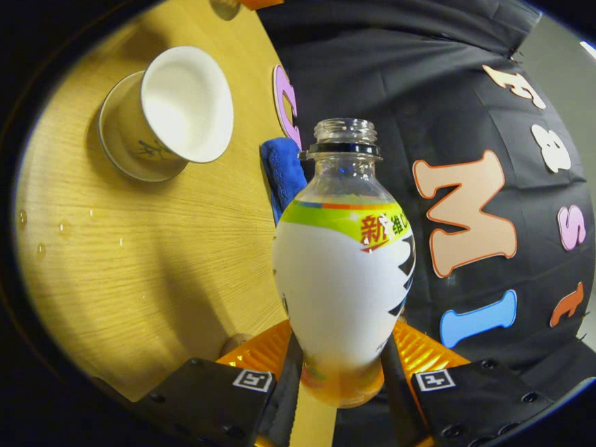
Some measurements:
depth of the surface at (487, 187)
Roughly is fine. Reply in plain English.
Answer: The surface at (487, 187) appears at a camera distance of 447 mm.
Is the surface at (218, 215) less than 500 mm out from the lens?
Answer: yes
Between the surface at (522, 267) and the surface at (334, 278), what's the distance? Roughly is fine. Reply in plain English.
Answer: The direct distance between the surface at (522, 267) and the surface at (334, 278) works out to 694 mm.
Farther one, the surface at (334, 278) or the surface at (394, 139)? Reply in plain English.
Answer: Of the pair the surface at (334, 278) and the surface at (394, 139), the one farther out is the surface at (394, 139).
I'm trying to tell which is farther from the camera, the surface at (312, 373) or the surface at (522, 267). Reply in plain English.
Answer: In terms of distance to the camera, between the surface at (312, 373) and the surface at (522, 267) the larger belongs to the surface at (522, 267).
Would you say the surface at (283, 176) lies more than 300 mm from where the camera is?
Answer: yes
